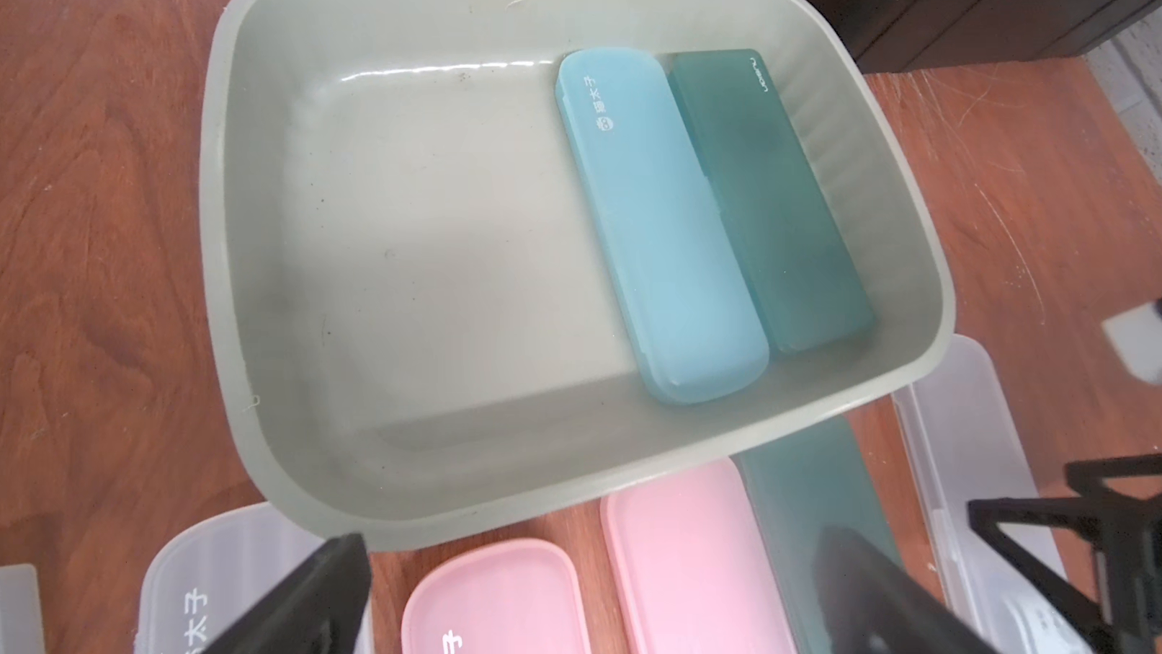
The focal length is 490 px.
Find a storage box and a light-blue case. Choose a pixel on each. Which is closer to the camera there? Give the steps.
Storage box: pixel (441, 404), depth: about 23.2 cm
Light-blue case: pixel (695, 329), depth: about 26.4 cm
Compare the depths: 23.2 < 26.4
Closer to the camera: storage box
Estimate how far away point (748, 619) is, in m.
0.24
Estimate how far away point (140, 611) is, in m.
0.18
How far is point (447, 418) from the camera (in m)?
0.23
